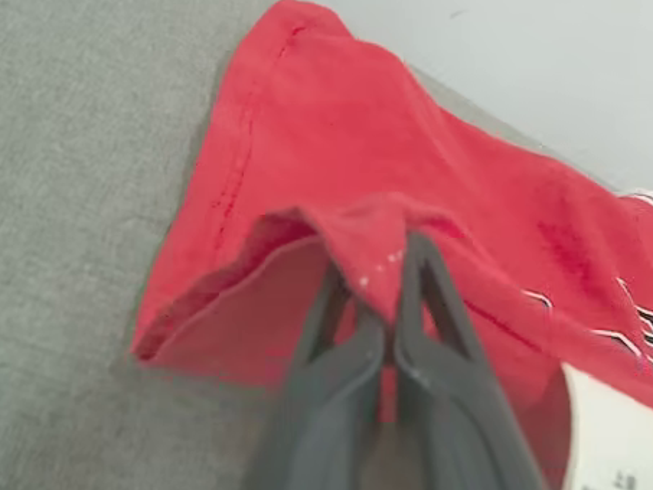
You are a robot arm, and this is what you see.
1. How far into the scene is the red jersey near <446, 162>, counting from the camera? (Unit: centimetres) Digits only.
33.5
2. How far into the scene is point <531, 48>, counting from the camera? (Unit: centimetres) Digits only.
64.1
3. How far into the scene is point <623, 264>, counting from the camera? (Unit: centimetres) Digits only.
38.1
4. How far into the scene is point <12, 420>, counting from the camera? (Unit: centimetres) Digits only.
17.2
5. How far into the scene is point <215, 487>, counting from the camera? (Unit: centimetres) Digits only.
18.9
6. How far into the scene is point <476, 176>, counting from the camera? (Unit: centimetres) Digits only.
36.6
